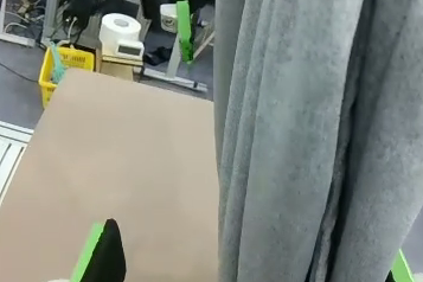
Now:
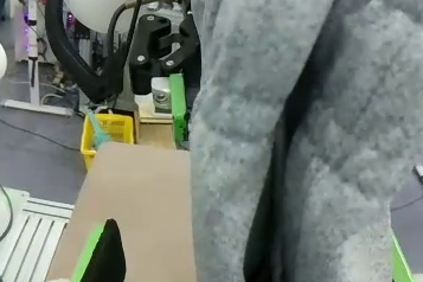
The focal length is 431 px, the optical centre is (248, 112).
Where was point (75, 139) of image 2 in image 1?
[34, 70]
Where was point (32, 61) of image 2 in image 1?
out of view
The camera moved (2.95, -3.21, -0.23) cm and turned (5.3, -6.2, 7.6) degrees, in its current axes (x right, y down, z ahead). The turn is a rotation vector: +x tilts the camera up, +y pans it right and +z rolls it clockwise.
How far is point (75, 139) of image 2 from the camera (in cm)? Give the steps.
Same point in image 1: (34, 70)
Lens distortion: too large to triangulate
Depth ≈ 230.5 cm
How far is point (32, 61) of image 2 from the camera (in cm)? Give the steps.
Same point in image 1: out of view, so can't triangulate
Depth ≈ 234.6 cm
